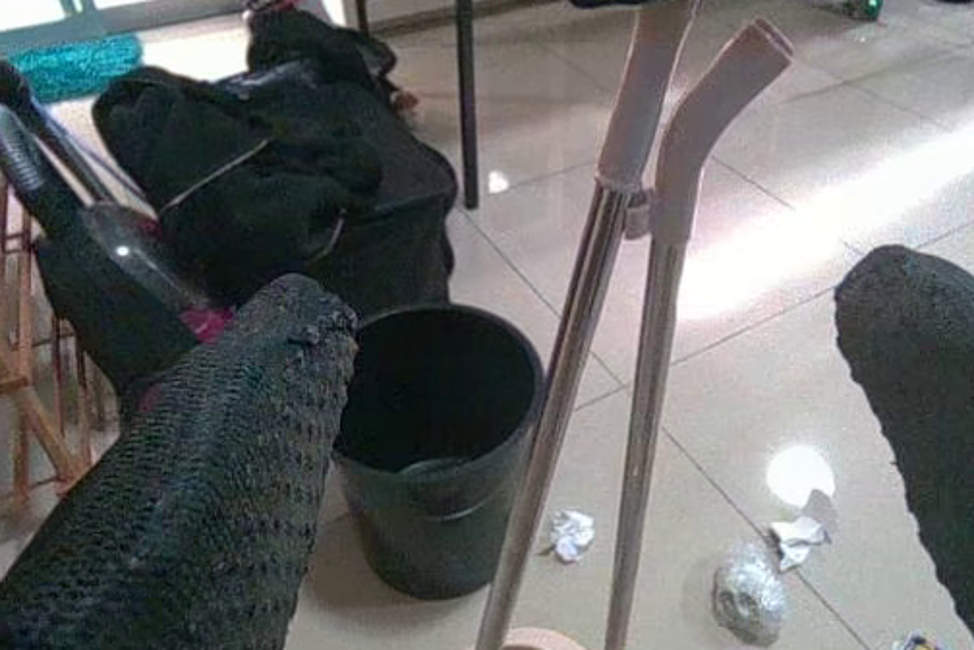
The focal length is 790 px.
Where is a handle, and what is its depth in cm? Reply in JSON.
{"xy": [754, 59], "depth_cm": 32.1}
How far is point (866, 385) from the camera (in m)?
0.099
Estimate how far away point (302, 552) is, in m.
0.081
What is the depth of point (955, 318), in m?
0.083
